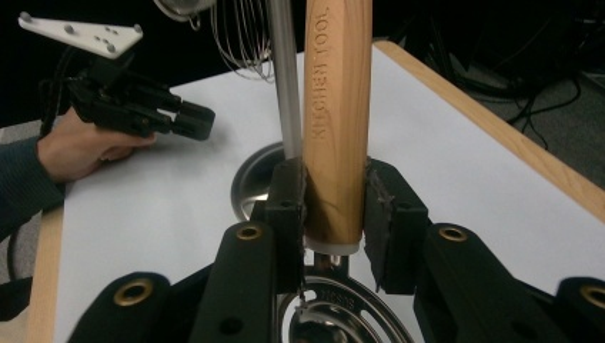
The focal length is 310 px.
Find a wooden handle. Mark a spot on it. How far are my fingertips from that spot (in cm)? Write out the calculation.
Where the fingertips would meet: pixel (326, 189), depth ≈ 11.2 cm
Wooden handle: pixel (338, 17), depth ≈ 9.1 cm
Forward = object depth − fingertip depth = 9.1 − 11.2 = -2.1 cm
Right of the fingertips ≈ 0.2 cm
Down from the fingertips ≈ -5.2 cm
Total distance = √(forward² + right² + down²) = √((-2.1)² + 0.2² + (-5.2)²) = 5.6 cm
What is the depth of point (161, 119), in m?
0.324
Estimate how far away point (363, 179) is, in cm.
9.8
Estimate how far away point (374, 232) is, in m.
0.088
